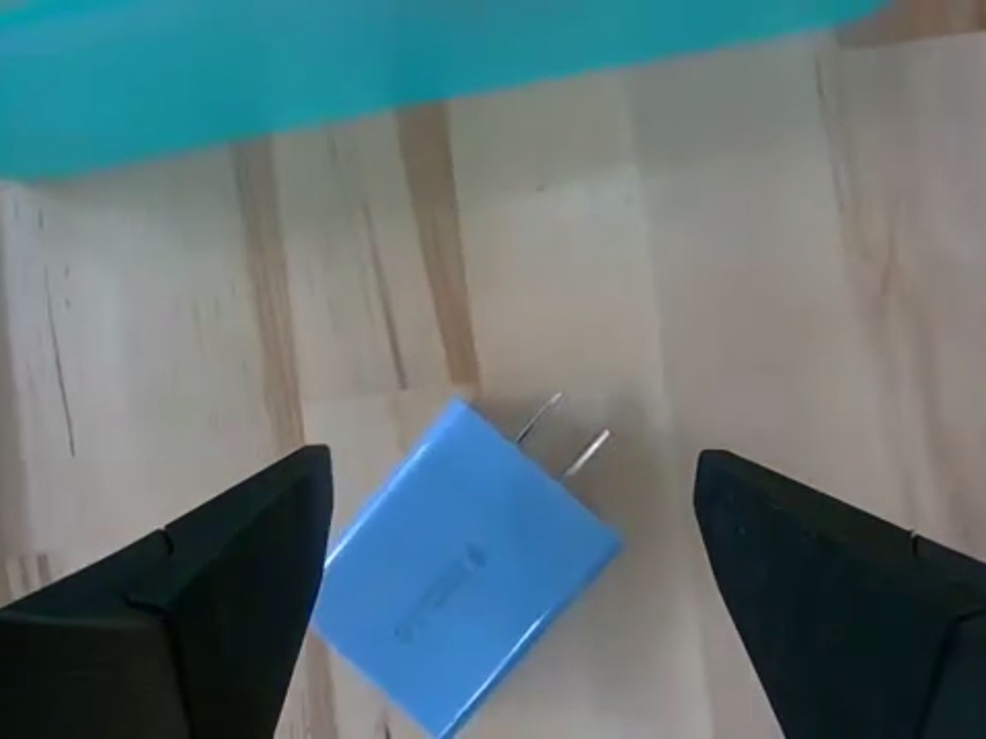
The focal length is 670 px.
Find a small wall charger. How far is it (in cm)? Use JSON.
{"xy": [469, 553], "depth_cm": 12.8}
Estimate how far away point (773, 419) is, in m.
0.15
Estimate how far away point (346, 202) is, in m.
0.16
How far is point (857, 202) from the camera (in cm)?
15.4
